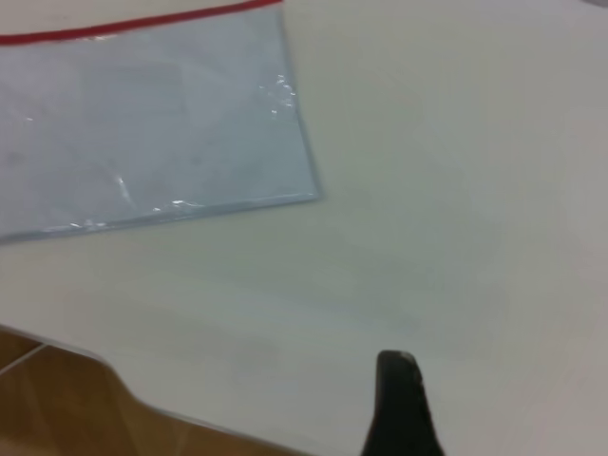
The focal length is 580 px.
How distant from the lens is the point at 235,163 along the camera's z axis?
53.9cm

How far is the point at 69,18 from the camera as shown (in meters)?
0.598

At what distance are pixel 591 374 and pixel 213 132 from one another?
39.4 cm

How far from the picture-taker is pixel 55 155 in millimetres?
525

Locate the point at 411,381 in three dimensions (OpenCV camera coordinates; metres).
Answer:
(0.021, 0.028, 0.109)

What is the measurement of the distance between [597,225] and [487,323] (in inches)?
6.17

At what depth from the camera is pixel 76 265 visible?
48.0cm

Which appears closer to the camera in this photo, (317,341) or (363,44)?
(317,341)

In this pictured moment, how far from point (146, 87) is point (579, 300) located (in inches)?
17.60

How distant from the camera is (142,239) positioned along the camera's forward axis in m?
0.496

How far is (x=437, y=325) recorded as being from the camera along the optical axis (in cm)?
48.7

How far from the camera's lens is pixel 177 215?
51.0 cm

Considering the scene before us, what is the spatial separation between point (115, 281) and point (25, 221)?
0.316 feet

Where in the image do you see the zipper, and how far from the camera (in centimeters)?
(142,25), 60.2 centimeters

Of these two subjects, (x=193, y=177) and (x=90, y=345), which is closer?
(x=90, y=345)

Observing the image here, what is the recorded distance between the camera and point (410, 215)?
20.99 inches

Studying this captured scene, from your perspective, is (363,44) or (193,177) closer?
(193,177)

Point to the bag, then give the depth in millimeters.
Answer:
[142, 123], 550 millimeters

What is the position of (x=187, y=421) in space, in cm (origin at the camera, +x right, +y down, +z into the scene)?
(-8.4, 14.3, 44.0)
